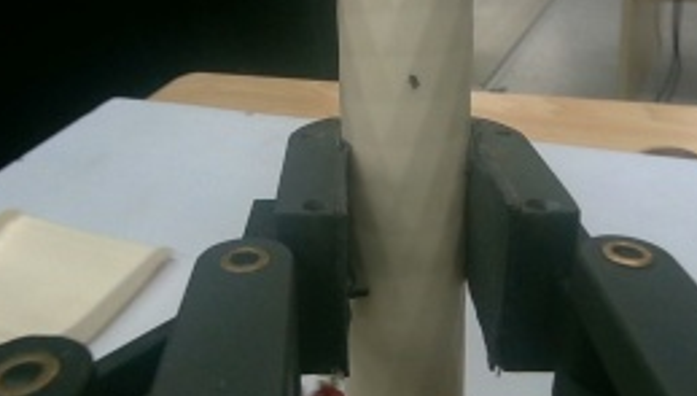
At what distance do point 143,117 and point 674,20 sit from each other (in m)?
1.270

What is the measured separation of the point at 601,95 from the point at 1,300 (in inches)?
65.16

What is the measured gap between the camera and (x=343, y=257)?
0.076 metres

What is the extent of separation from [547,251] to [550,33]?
7.286ft

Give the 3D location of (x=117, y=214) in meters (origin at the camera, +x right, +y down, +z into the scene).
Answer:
(-0.178, 0.012, 0.455)

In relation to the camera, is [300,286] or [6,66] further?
[6,66]

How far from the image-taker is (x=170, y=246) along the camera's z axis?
40.6 cm

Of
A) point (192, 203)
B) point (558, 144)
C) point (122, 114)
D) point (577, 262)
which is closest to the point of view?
point (577, 262)

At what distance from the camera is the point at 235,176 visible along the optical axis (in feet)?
1.524

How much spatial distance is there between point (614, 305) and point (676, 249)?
0.285 meters

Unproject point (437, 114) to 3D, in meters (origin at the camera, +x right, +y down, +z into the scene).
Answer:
(0.013, -0.012, 0.086)

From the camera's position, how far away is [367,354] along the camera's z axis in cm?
9.7

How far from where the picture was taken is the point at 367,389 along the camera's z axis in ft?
0.323

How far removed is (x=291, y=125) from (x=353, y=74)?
1.410 feet

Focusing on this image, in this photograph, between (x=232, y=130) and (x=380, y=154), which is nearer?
(x=380, y=154)

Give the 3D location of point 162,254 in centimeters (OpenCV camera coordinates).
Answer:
(-12.0, 3.6, 38.4)

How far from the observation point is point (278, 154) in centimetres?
47.6

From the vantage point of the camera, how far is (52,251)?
1.411 ft

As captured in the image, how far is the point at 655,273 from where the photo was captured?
0.229ft

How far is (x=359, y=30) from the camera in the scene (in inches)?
3.44

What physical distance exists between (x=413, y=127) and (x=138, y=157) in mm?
481

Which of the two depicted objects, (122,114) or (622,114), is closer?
(622,114)

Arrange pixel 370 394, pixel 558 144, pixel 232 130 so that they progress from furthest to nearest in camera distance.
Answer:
pixel 232 130, pixel 558 144, pixel 370 394
